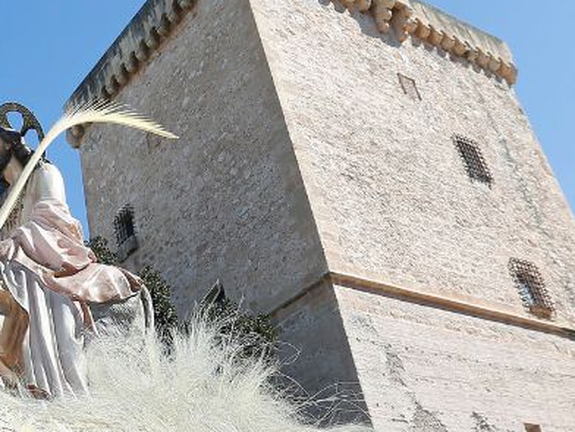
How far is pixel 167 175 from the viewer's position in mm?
19372

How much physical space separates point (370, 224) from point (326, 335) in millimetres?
2755

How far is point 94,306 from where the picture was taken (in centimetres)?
569

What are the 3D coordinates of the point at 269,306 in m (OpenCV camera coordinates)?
(-0.35, 1.58, 16.09)

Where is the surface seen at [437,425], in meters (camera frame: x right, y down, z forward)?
(2.28, 3.31, 14.86)

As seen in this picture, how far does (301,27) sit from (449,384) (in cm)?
780

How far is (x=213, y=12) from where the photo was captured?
1929 cm

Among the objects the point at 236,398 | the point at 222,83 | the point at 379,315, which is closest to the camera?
the point at 236,398

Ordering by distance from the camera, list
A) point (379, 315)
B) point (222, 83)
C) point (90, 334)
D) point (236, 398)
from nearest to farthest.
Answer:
point (236, 398), point (90, 334), point (379, 315), point (222, 83)

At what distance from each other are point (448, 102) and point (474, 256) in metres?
4.34

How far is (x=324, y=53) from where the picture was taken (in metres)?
19.2

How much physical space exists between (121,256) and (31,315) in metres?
15.2

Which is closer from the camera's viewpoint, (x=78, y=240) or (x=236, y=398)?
(x=236, y=398)

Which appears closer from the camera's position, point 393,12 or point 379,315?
point 379,315

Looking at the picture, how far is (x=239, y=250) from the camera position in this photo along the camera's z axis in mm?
17166

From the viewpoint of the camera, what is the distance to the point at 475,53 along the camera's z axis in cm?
2346

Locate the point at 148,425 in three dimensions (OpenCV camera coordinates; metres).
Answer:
(-0.49, 0.76, 3.20)

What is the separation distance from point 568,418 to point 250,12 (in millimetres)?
9504

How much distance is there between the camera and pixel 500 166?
2149 cm

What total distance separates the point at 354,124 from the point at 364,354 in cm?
543

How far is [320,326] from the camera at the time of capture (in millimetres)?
15105

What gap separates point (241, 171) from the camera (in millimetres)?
17610

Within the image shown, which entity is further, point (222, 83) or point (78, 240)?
point (222, 83)
